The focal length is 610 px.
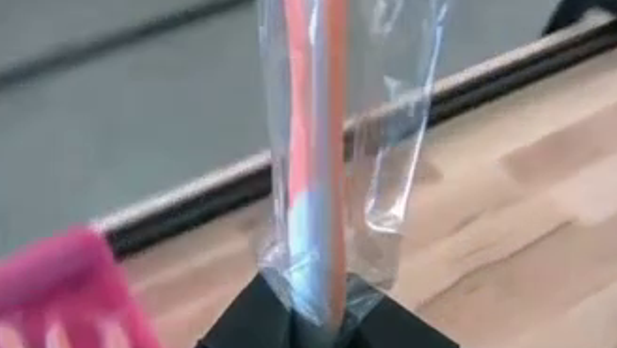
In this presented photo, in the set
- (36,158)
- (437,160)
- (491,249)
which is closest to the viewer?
(491,249)

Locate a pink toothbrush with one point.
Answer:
[309,70]

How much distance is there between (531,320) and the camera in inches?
17.67

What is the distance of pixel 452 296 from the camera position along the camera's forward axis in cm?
45.6

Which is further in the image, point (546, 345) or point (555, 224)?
point (555, 224)

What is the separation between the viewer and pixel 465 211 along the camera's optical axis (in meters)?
0.500

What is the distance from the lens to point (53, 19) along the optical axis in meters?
1.821

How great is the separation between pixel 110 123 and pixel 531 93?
1264mm

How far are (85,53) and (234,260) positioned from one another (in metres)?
1.483

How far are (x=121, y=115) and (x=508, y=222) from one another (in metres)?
1.320

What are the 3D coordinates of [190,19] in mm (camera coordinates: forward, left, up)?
(1849, 362, 470)

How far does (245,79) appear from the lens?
1.718m

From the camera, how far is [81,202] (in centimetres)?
145.6

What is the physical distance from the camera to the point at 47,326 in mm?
390

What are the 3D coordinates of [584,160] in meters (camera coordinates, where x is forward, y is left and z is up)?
(0.538, -0.232, 0.011)

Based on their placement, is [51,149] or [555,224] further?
[51,149]

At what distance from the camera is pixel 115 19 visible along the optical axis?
1830mm
